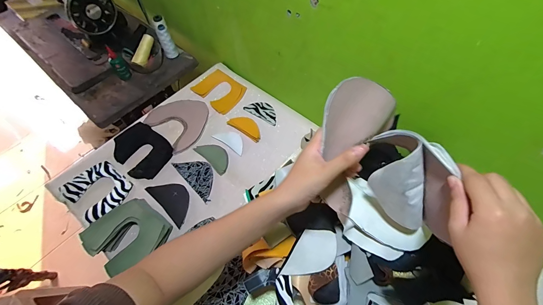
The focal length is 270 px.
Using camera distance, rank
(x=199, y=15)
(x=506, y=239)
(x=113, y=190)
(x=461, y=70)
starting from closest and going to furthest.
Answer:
(x=506, y=239) < (x=461, y=70) < (x=113, y=190) < (x=199, y=15)

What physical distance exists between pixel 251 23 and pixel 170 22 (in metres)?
0.482

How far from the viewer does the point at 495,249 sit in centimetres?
23.6

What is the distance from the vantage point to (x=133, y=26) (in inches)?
39.29

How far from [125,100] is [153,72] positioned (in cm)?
13.2

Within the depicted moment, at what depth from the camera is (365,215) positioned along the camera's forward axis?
0.423 metres

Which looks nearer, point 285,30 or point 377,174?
point 377,174

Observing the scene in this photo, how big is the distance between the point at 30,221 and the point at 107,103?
1.038 meters

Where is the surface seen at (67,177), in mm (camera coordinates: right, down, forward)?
(-529, 65, 695)

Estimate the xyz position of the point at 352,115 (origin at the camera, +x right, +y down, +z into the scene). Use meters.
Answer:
(0.103, -0.047, 0.340)

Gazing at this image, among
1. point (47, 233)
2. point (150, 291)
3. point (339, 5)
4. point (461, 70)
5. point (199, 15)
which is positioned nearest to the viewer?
point (150, 291)

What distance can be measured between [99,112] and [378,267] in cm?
86.9

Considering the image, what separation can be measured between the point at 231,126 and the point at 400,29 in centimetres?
49.3

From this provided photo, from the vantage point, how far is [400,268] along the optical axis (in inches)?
16.65

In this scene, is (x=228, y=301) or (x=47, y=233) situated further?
(x=47, y=233)

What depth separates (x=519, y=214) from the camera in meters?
0.238

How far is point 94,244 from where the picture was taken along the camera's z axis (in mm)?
586

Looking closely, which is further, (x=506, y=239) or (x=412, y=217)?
(x=412, y=217)

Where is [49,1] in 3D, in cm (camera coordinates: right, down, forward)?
(-93.6, -63.7, 112.6)

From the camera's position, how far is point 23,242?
4.392 feet

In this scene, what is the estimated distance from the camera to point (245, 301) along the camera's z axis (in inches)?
21.53

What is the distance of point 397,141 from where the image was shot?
0.399 m

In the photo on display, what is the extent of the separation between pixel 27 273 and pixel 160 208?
80.4 cm
